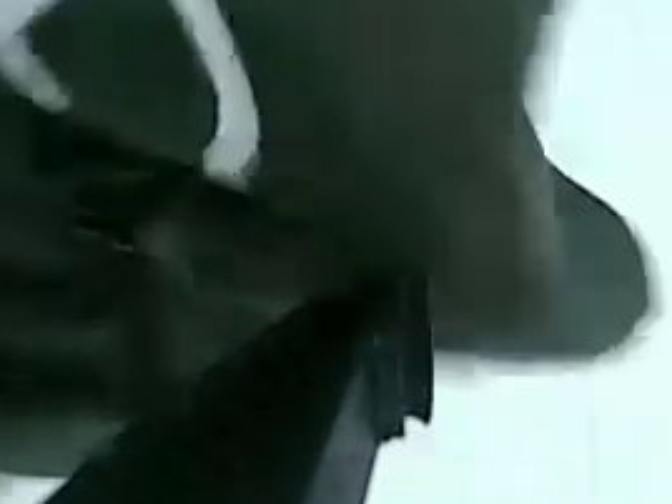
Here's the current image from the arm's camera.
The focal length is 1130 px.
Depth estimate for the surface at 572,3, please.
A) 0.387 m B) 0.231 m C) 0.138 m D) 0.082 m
B) 0.231 m
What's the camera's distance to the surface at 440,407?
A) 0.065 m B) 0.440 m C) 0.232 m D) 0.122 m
C) 0.232 m
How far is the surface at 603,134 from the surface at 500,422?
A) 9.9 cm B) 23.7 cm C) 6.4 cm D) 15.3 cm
C) 6.4 cm
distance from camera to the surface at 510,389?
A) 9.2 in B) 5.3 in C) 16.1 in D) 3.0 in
A) 9.2 in
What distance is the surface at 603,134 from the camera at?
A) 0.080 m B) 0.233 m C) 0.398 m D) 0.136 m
B) 0.233 m
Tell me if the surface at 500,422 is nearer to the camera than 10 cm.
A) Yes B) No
B) No
